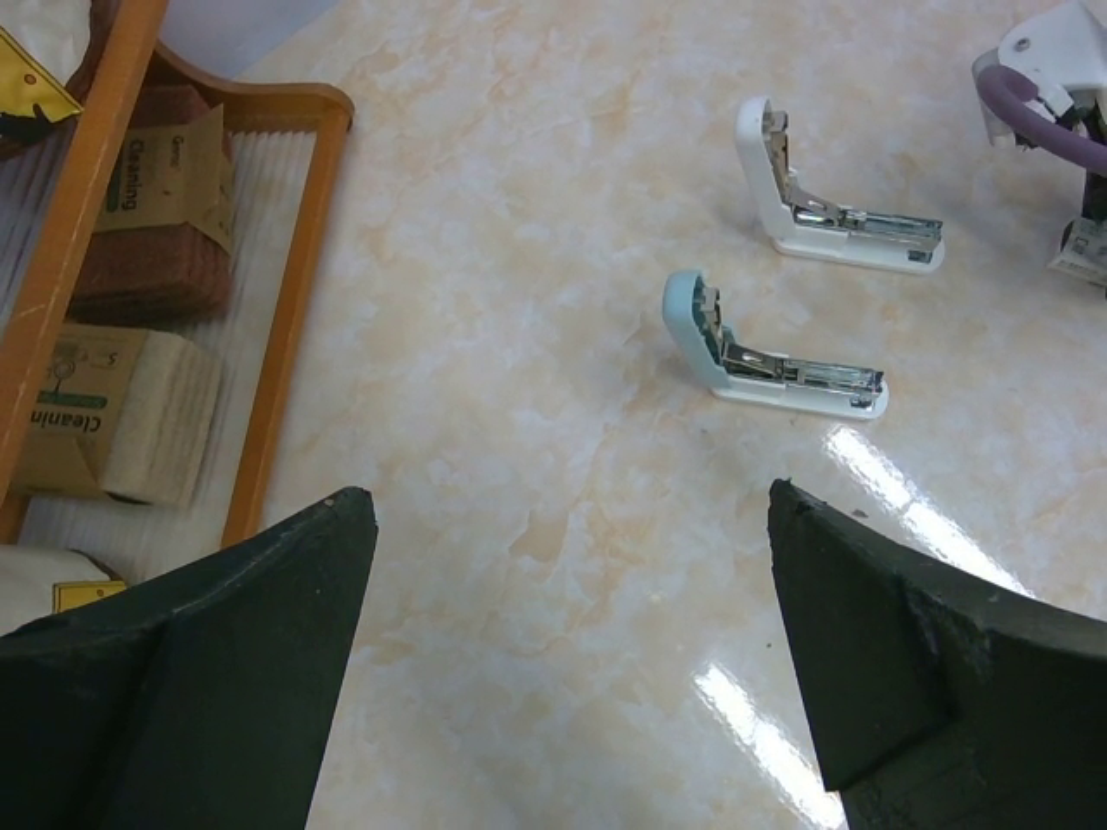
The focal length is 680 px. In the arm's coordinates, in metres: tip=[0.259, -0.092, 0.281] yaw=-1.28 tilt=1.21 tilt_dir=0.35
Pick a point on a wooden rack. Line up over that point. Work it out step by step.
Wooden rack: at (291, 312)
Where the gripper would land: (635, 597)
Error right in the picture: about -0.220 m
Error up in the picture: about 0.182 m
Picture right, in the arm's axes = (cos(yaw), sin(yaw)) = (cos(-1.28), sin(-1.28)) = (0.287, -0.958)
Picture up, in the arm's axes = (-sin(yaw), cos(yaw)) = (0.958, 0.287)
Move = error right * picture right + error up * picture up = -0.220 * (0.287, -0.958) + 0.182 * (0.958, 0.287) = (0.111, 0.263) m
New position = tip + move = (0.259, -0.092) + (0.111, 0.263) = (0.370, 0.171) m
Length of the move = sqrt(0.111^2 + 0.263^2) = 0.285 m
Lined up to begin with (within 0.02 m)? 0.285 >= 0.02, so no
